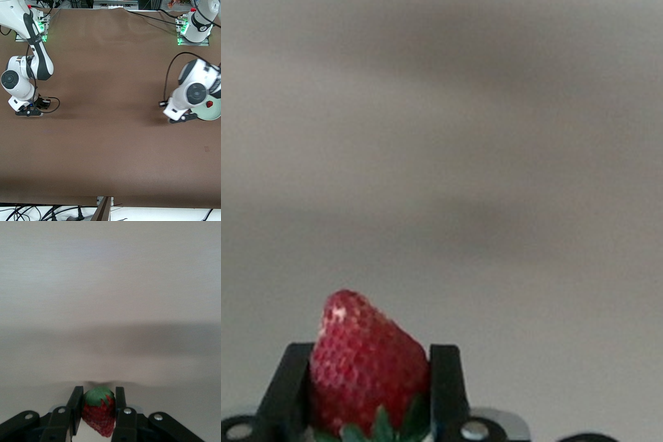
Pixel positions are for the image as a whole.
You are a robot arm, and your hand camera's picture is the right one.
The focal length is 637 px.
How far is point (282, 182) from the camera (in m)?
0.270
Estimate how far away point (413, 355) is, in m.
0.147
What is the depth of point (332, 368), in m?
0.140
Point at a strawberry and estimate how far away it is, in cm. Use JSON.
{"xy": [369, 368], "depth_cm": 13.8}
